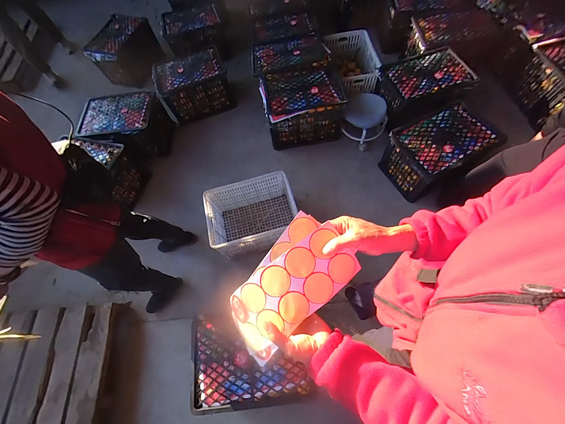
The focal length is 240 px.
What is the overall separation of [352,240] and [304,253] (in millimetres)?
81

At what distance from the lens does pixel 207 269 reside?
1.545m

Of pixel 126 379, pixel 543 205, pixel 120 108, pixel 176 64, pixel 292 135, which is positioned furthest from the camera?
pixel 176 64

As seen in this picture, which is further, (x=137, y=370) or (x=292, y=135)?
(x=292, y=135)

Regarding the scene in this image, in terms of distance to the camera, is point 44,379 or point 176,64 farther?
point 176,64

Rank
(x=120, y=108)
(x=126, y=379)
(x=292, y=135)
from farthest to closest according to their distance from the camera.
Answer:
1. (x=120, y=108)
2. (x=292, y=135)
3. (x=126, y=379)

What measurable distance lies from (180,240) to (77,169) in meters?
0.823

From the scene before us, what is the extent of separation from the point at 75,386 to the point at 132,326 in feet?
1.100

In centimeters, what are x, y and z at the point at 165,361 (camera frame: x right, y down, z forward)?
(-68.7, 87.4, 141.0)

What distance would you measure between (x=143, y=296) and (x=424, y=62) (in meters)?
2.446

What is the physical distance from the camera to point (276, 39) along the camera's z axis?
6.626 ft

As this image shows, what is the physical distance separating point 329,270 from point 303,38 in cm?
209.7

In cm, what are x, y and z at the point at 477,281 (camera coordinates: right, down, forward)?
(21.6, 7.6, 26.6)

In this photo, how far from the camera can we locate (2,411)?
1.239 m

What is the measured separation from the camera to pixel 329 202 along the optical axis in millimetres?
1715

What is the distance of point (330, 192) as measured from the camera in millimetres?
1730

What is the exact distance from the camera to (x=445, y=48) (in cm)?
179.1

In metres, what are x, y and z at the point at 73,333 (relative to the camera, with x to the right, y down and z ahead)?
(-1.135, 0.658, 1.304)

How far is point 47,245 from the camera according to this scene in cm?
64.8

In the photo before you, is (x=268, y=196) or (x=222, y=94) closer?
(x=268, y=196)

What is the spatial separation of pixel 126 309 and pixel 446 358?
165.2 centimetres

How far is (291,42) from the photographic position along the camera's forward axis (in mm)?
1923

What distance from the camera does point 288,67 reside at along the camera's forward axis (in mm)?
1767
